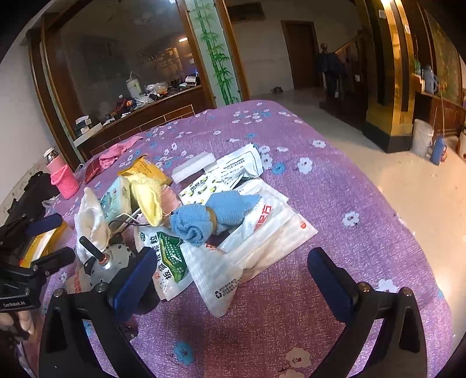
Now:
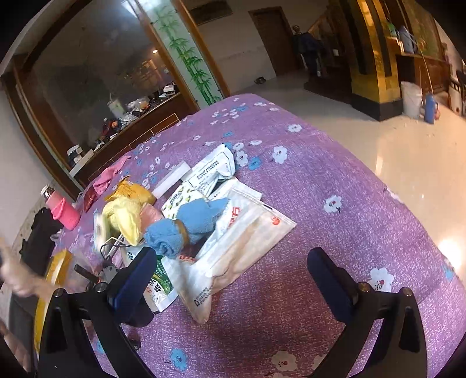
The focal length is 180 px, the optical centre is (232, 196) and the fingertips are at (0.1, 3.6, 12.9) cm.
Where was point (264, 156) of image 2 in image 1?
[289, 164]
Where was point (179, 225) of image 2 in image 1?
[210, 213]
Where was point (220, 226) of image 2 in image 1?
[248, 221]
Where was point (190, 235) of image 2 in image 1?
[218, 225]
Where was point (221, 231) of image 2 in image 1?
[249, 226]
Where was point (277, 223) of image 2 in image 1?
[304, 227]
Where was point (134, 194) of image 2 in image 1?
[150, 174]
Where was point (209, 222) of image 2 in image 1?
[239, 215]
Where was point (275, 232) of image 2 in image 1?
[301, 235]
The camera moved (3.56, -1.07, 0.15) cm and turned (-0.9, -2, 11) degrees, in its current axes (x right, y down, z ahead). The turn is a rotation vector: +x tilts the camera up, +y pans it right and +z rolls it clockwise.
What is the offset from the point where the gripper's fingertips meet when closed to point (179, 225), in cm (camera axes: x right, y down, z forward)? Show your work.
Match in image 1: (210, 213)
Lens distortion: small
Corrected for the turn = (210, 213) rotated by (0.9, 2, -11) degrees = (220, 213)
Shift in x = 220 - 179 = 41 px
Pixels from centre = 220 - 232 = -12 px
Depth = (focal length * move right - pixels from centre * move ahead) / shift = (180 * 3.56 - (-12) * 0.15) / 41 = (640.8 - (-1.8)) / 41 = 642.6 / 41 = 15.7 cm
Right of the camera ~ -4.8 cm
Down from the camera ~ 2.7 cm
From the fingertips = (right, down, depth) - fingertips = (-4.8, 2.7, 15.7) - (0.1, 3.6, 12.9) = (-4.9, -0.9, 2.8) cm
Between the fingers? no
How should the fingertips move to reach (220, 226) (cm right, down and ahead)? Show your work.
Match in image 1: (248, 221)
Lens distortion: small
Corrected for the turn = (248, 221) rotated by (0.9, 2, -11) degrees = (259, 214)
Shift in x = 259 - 220 = 39 px
Pixels from centre = 259 - 232 = 27 px
Depth = (focal length * move right - pixels from centre * move ahead) / shift = (180 * 3.56 - 27 * 0.15) / 39 = (640.8 - 4.05) / 39 = 636.75 / 39 = 16.3 cm
Right of the camera = (x - centre x) * depth / focal length = (220 - 232) * 16.3 / 180 = -1.1 cm
Down from the camera = (y - centre y) * depth / focal length = (226 - 196) * 16.3 / 180 = 2.7 cm
From the fingertips = (right, down, depth) - fingertips = (-1.1, 2.7, 16.3) - (0.1, 3.6, 12.9) = (-1.2, -0.9, 3.4) cm
Between the fingers? no
